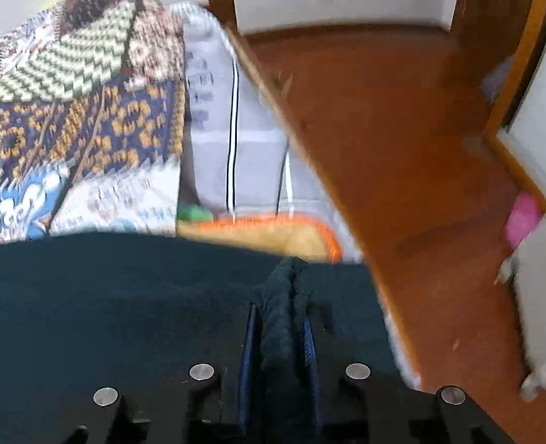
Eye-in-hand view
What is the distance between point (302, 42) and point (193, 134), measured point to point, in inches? ~57.2 inches
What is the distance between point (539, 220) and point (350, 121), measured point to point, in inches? ~29.0 inches
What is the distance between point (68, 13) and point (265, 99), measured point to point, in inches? ~20.9 inches
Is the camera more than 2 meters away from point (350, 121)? no
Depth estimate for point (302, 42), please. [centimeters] ~143.1 centimeters
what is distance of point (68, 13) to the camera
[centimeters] ~44.1 centimeters
